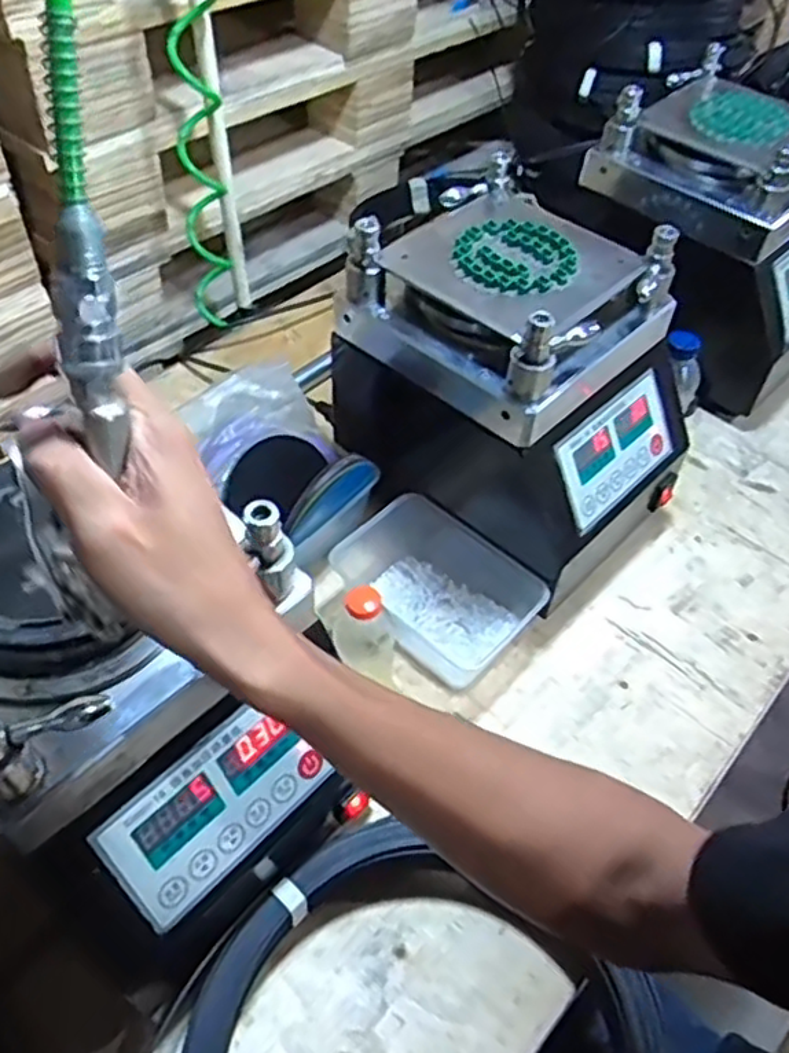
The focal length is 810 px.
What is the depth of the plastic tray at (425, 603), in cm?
75.3
